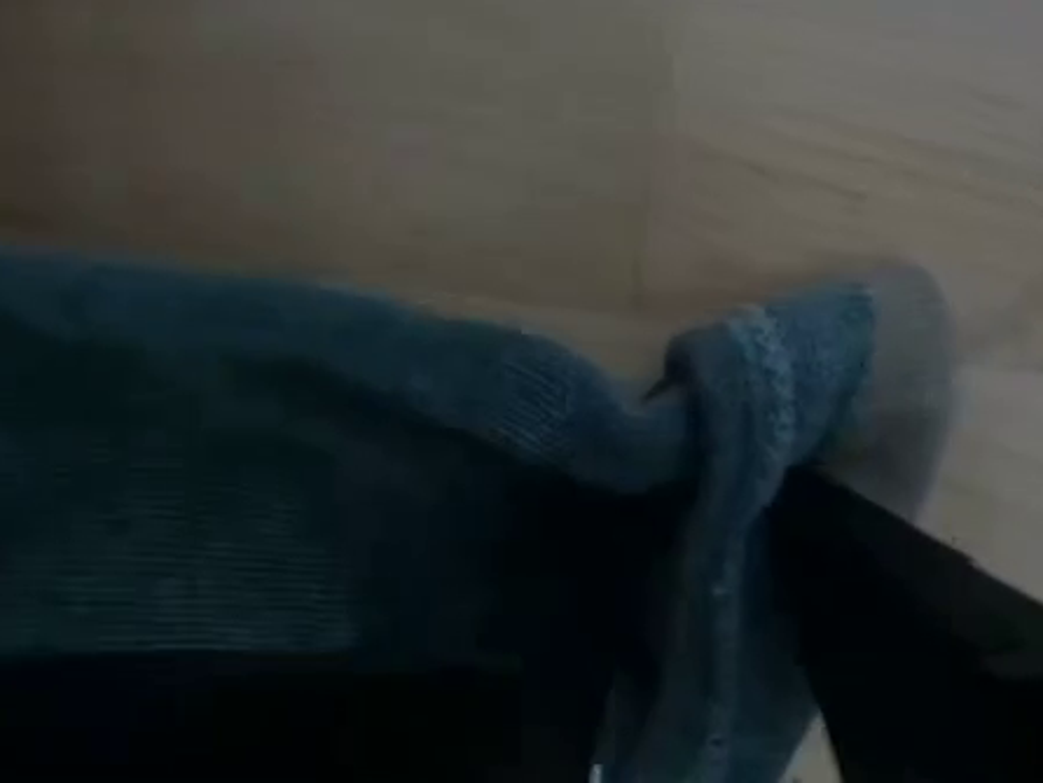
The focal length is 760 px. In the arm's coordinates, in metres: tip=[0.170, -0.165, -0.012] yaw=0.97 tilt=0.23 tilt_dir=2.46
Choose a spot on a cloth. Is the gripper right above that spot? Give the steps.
Cloth: pixel (768, 410)
Spot straight below the gripper: (697, 495)
Error right in the picture ≈ 0.005 m
Error up in the picture ≈ 0.018 m
Picture right, in the arm's axes = (cos(yaw), sin(yaw)) = (cos(0.97), sin(0.97)) = (0.565, 0.825)
Picture up, in the arm's axes = (-sin(yaw), cos(yaw)) = (-0.825, 0.565)
Move = error right * picture right + error up * picture up = 0.005 * (0.565, 0.825) + 0.018 * (-0.825, 0.565) = (-0.012, 0.014) m
Goal = tip + move = (0.170, -0.165) + (-0.012, 0.014) = (0.158, -0.151) m
Distance to move = sqrt((-0.012)^2 + 0.014^2) = 0.018 m
Lined up (within 0.02 m)? 0.018 < 0.02, so yes
